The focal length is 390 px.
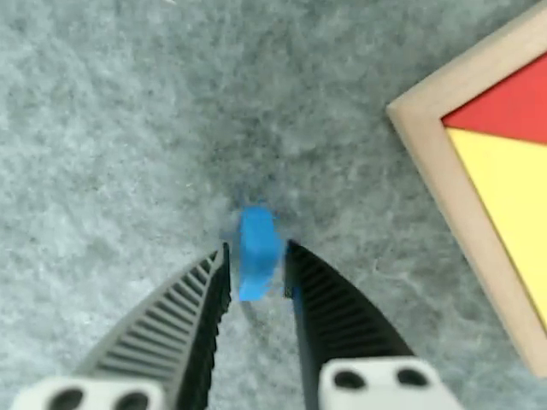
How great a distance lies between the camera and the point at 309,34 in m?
0.107

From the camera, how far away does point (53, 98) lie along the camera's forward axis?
4.41 inches

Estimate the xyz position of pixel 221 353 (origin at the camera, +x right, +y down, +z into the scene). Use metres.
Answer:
(-0.016, 0.057, 0.145)

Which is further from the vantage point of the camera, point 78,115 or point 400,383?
point 78,115

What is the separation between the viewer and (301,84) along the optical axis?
0.111 meters

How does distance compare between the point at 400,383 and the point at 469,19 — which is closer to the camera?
the point at 400,383

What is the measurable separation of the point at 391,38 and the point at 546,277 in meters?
0.089

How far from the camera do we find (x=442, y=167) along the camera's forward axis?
11.1 cm

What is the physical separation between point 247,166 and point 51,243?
2.72 inches

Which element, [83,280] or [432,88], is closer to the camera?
[432,88]

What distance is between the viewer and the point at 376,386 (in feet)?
0.234

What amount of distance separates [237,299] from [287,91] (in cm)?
7.2

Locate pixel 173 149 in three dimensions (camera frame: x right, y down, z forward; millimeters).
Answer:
(-27, -16, 117)

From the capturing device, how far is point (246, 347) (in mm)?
144

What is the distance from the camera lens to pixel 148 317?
92 millimetres

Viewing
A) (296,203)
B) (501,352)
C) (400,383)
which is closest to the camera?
(400,383)

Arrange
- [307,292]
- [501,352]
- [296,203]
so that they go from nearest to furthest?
[307,292] → [296,203] → [501,352]

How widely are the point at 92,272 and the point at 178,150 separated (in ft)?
0.172

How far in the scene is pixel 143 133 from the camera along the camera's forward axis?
11.5 centimetres

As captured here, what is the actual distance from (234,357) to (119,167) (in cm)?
8.1

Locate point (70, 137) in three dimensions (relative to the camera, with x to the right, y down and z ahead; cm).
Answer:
(-5.8, -1.9, 11.6)

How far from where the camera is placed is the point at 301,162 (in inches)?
4.66
